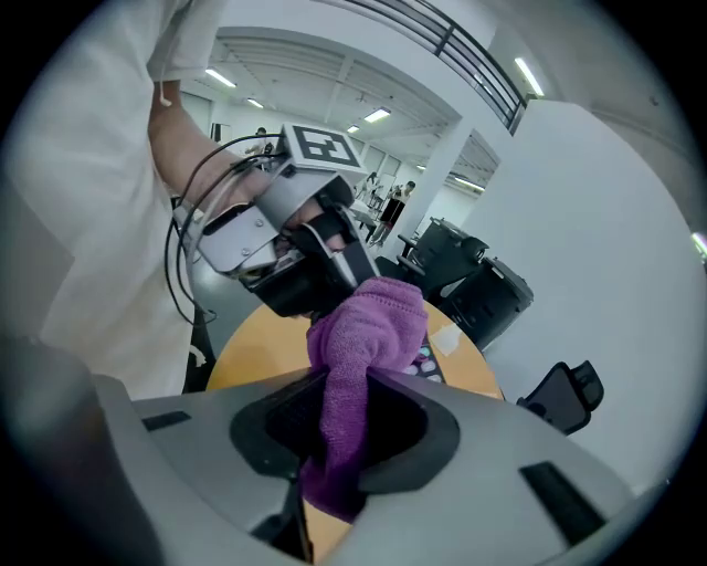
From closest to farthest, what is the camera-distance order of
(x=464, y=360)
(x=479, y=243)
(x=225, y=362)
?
(x=225, y=362)
(x=464, y=360)
(x=479, y=243)

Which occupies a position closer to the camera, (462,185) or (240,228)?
(240,228)

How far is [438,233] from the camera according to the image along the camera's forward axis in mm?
1706

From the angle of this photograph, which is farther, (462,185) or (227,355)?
(462,185)

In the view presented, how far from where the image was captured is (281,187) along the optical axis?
0.301 feet

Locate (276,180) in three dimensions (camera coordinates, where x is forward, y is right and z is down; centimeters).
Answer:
(9.2, -4.6, -6.7)

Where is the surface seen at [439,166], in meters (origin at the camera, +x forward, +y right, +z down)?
(1.632, 1.100, -1.451)

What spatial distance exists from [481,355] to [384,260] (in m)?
1.169

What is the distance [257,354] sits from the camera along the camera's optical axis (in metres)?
0.321

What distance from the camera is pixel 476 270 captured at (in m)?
1.009

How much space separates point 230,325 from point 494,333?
222.8 centimetres

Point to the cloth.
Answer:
(370, 331)

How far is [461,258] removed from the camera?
46.81 inches

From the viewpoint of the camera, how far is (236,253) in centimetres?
9.2

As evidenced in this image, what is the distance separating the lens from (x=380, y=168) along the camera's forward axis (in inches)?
181.31

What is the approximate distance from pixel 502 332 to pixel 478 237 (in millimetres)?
1327

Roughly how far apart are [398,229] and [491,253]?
1273mm

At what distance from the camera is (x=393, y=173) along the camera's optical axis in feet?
15.550
